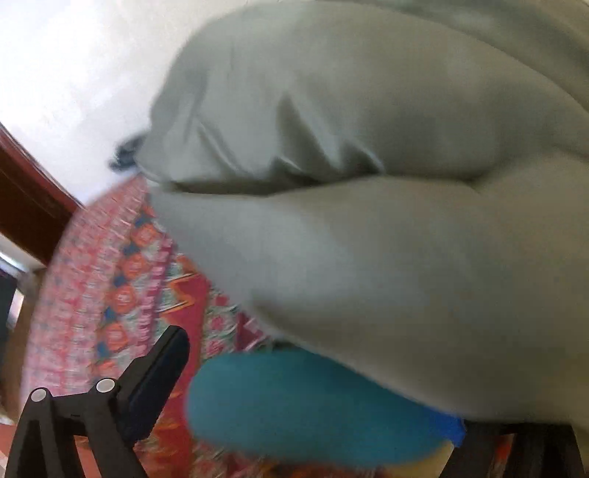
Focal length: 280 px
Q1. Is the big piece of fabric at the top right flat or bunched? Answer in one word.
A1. Bunched

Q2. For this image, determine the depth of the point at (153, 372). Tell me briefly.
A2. 2.7 inches from the camera.

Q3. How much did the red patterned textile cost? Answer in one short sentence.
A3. The photo can't tell us what the textile cost.

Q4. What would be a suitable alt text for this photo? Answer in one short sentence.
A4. A bulky grey cloth hangs over a teal rounded object on a red patterned textile, with black gripper parts at the bottom edge.

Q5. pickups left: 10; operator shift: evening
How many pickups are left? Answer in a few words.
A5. 10 pickups

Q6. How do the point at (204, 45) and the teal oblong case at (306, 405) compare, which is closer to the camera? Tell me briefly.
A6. I'd say the teal oblong case at (306, 405).

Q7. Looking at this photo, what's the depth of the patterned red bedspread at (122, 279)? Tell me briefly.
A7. About 10.0 inches from the camera.

